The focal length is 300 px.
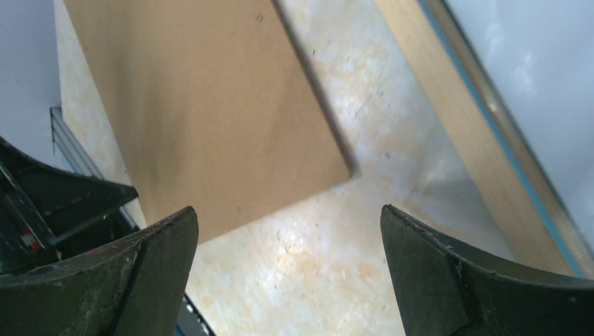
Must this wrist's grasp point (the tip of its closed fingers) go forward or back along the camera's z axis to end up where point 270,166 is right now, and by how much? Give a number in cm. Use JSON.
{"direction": "forward", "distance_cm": 6.5}

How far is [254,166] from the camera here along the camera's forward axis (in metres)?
0.23

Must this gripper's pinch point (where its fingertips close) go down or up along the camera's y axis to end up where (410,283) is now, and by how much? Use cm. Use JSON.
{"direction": "down", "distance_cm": 2.2}

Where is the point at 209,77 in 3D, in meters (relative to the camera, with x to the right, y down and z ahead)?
(-0.070, -0.074, 0.240)

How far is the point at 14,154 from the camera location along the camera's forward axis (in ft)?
0.78

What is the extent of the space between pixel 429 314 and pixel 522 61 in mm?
98

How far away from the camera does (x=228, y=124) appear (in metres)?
0.23

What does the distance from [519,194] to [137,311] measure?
0.437 ft

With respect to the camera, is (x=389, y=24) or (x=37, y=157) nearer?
(x=389, y=24)

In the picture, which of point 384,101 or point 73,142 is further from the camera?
point 73,142

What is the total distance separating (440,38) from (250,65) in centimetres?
12.8

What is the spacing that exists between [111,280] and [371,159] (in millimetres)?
128

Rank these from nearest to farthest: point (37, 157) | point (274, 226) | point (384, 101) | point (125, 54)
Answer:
point (384, 101) → point (274, 226) → point (125, 54) → point (37, 157)

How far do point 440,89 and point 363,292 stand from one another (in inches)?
4.99

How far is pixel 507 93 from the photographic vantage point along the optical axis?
0.381 feet

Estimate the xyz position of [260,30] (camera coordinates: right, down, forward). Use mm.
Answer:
(-24, -91, 196)

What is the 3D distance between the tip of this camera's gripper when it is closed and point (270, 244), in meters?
0.10

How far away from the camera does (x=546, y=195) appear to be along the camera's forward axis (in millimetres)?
111

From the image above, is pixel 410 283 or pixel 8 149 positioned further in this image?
pixel 8 149

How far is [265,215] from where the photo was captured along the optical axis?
0.23 metres

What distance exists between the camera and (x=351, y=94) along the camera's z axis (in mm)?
164

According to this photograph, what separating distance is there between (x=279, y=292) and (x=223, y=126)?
5.45 inches

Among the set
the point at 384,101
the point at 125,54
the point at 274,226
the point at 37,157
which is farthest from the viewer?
the point at 37,157

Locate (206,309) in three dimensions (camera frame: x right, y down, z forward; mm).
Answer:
(-99, 153, 329)

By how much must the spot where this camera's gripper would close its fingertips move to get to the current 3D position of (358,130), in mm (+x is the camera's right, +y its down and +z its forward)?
(37, -42, 17)

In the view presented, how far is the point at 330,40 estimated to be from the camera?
166mm

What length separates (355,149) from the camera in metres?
0.17
